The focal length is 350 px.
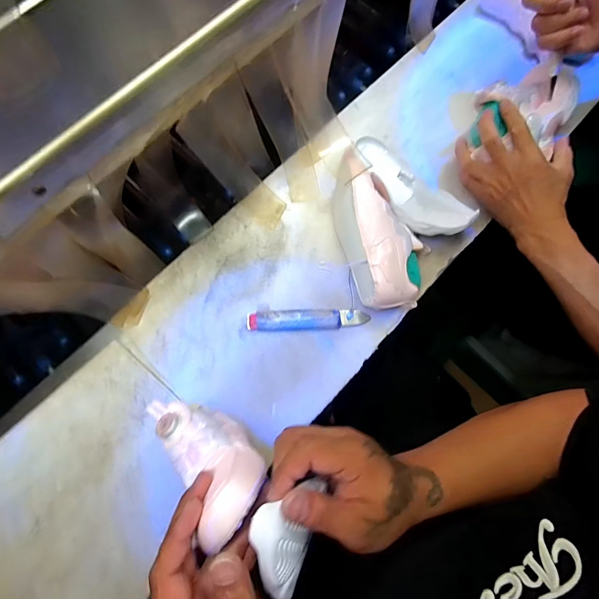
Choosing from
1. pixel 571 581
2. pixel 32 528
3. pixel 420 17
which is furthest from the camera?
pixel 420 17

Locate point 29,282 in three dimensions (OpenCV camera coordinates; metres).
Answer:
(-0.273, -0.017, 0.357)

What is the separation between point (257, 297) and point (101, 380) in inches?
9.35

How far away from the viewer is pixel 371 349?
485 mm

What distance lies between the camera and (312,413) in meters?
0.465

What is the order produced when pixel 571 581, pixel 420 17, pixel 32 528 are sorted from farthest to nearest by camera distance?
pixel 420 17 → pixel 32 528 → pixel 571 581

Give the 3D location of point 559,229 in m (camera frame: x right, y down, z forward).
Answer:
(0.328, -0.088, 0.445)

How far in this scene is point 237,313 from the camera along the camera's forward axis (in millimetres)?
498

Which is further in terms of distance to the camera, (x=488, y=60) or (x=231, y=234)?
(x=488, y=60)

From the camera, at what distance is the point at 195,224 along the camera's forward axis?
532mm

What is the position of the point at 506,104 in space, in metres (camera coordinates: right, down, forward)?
(0.272, -0.257, 0.465)

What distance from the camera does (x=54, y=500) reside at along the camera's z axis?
1.448ft

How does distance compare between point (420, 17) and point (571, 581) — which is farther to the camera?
point (420, 17)

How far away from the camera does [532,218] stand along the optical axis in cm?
45.5

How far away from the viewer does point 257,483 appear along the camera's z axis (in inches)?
10.60

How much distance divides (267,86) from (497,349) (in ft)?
3.425

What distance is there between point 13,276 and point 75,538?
0.328 metres

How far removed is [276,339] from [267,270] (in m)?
0.102

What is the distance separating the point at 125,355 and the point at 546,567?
0.489 metres

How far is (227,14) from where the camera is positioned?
32.0 cm

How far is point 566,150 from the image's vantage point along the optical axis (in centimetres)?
46.7

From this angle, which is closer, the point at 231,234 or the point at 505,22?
the point at 231,234

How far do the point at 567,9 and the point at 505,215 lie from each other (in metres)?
0.233
